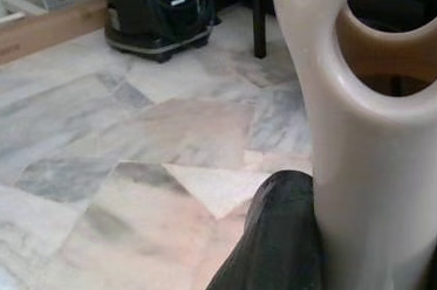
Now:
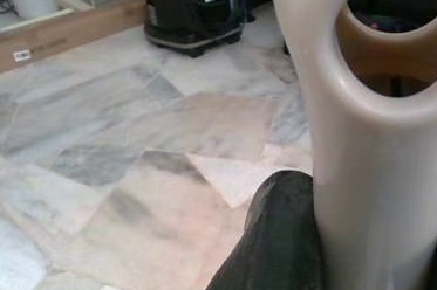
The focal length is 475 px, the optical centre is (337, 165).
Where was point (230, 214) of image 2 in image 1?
[216, 226]
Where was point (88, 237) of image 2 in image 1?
[66, 259]
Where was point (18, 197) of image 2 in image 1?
out of view
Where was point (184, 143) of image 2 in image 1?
[160, 153]
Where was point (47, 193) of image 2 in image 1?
[15, 213]
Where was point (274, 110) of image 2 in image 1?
[251, 115]
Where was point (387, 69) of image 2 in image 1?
on the gripper
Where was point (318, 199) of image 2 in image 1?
on the gripper
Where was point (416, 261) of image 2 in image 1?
on the gripper
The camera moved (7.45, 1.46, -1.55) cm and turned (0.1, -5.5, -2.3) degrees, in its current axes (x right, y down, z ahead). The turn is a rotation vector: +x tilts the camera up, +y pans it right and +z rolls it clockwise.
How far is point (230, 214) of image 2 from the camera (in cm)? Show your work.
In image 1: (216, 226)
Lens distortion: small
Corrected for the turn = (216, 226) rotated by (-0.1, 5.5, 2.3) degrees = (261, 222)
Shift in x = 261 − 230 = 31 px
Pixels from centre = 261 − 337 = -76 px
Depth = (focal length × move right − pixels from centre × move ahead) / shift = (475 × 7.45 − (-76) × (-1.55)) / 31 = (3538.75 − 117.8) / 31 = 3420.95 / 31 = 110.4 cm
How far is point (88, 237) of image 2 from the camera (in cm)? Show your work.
In image 1: (66, 259)
Lens distortion: small
Corrected for the turn = (66, 259) rotated by (-0.1, 5.5, 2.3) degrees = (120, 246)
Shift in x = 120 − 88 = 32 px
Pixels from centre = 120 − 337 = -217 px
Depth = (focal length × move right − pixels from centre × move ahead) / shift = (475 × 7.45 − (-217) × (-1.55)) / 32 = (3538.75 − 336.35) / 32 = 3202.4 / 32 = 100.1 cm
